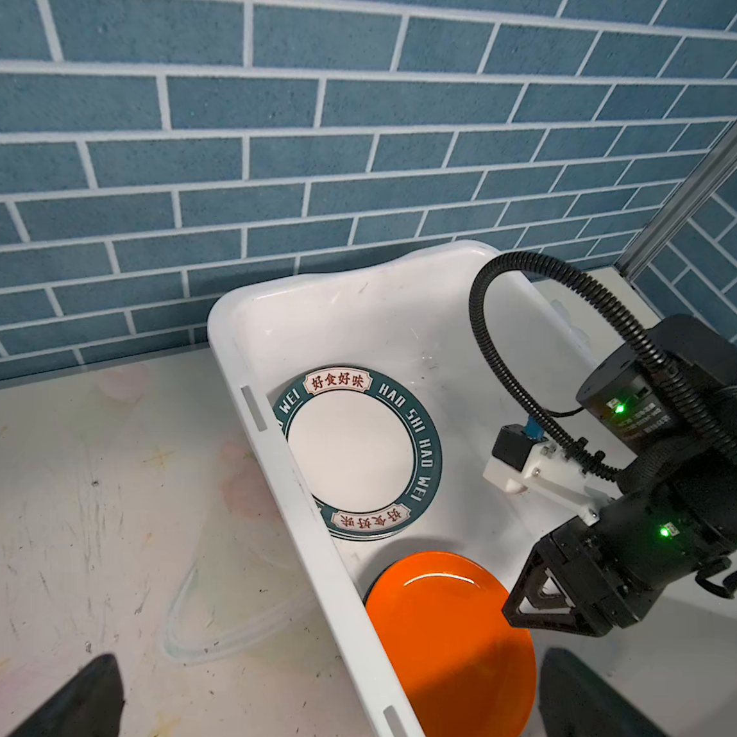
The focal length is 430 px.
tool tip to the white plastic bin @ column 727, row 669 (m) ... 0.387
the orange plate @ column 462, row 659 L/R of the gripper ... right
the orange plate @ column 462, row 659 forward distance from tips along the gripper's axis (m) ... 0.184
